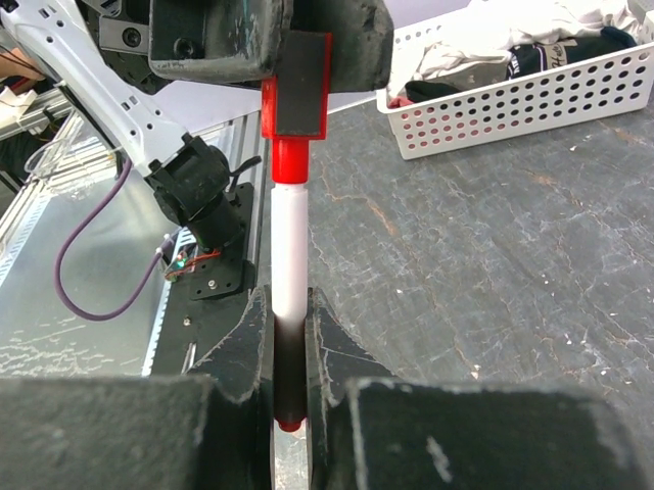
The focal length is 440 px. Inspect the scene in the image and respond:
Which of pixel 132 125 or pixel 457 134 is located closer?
pixel 132 125

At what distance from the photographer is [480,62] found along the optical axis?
0.523m

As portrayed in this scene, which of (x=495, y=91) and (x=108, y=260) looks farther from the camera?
(x=108, y=260)

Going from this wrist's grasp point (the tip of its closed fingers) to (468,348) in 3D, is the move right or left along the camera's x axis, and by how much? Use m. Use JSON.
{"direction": "right", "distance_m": 0.133}

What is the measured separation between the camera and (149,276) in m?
0.573

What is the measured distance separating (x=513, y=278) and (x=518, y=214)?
8.1 cm

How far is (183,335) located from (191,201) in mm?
154

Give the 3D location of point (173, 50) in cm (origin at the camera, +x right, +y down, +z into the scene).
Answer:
(-4.7, -5.9, 13.1)

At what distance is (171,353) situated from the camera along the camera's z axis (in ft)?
1.588

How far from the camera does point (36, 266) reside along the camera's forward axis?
0.693 metres

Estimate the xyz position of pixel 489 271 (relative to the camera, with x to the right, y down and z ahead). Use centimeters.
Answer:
(15.6, 2.5, 43.5)

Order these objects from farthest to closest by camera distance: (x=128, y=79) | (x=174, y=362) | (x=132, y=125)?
1. (x=174, y=362)
2. (x=132, y=125)
3. (x=128, y=79)

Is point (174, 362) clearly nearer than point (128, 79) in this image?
No

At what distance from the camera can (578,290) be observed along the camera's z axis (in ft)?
1.295

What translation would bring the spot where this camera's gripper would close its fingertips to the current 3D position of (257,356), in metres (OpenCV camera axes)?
(-0.003, 0.005, -0.061)

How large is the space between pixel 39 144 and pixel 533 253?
1.403 metres

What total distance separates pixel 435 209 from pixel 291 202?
422 mm

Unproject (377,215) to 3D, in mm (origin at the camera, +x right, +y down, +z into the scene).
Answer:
(59, -34, 530)

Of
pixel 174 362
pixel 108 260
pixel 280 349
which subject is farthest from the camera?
pixel 108 260

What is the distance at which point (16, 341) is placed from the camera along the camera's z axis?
22.95 inches

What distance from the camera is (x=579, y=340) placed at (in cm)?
36.7

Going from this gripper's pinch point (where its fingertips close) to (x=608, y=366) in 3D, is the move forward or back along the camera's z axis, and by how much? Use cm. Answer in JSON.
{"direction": "forward", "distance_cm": 19.9}

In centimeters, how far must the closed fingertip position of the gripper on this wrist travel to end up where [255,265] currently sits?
40.1

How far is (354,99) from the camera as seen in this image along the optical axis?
719mm

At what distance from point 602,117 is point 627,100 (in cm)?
2.7

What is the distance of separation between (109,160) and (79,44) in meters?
0.502

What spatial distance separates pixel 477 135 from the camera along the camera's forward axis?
1.766 feet
